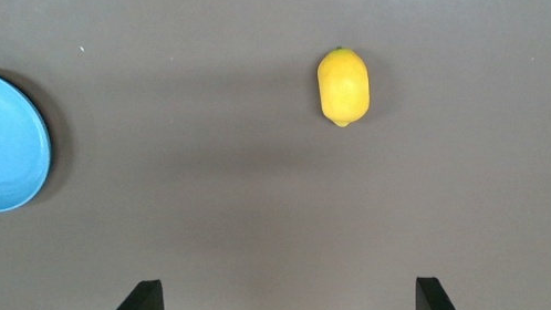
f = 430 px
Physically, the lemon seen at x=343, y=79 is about 87mm in length.
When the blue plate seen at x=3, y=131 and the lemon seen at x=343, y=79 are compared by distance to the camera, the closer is the lemon.
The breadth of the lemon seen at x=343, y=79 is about 54mm.
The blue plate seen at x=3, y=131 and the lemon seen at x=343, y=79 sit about 463mm from each other.
